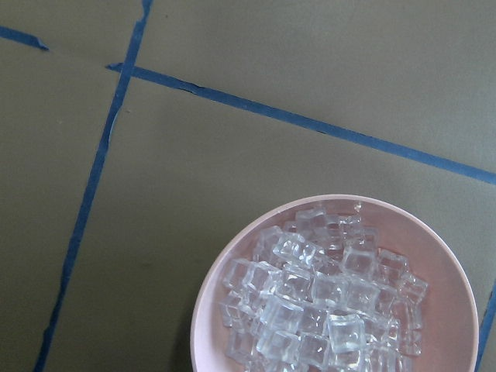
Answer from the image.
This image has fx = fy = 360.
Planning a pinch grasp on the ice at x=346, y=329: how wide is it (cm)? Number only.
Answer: 2.9
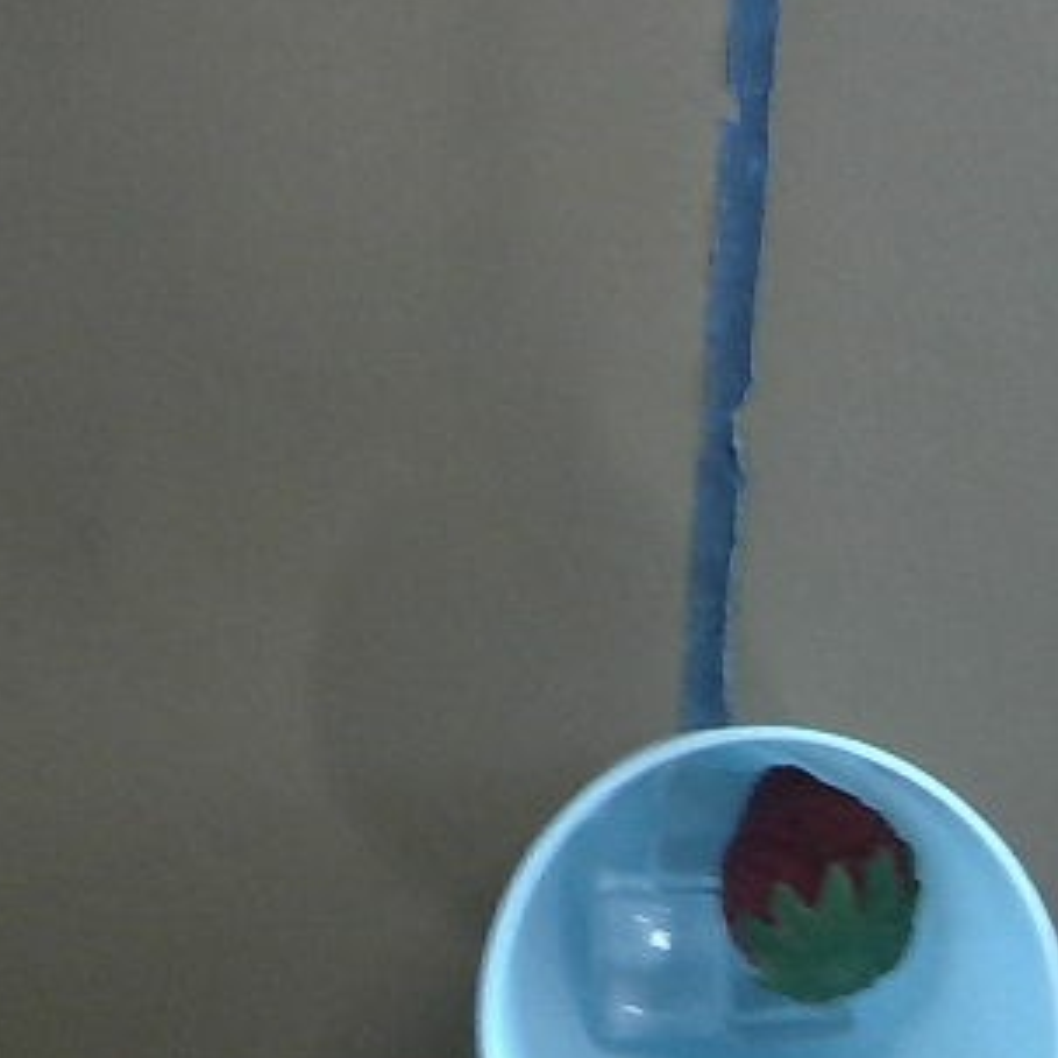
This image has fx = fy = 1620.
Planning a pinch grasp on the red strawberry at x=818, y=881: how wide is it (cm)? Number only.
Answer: 3.2
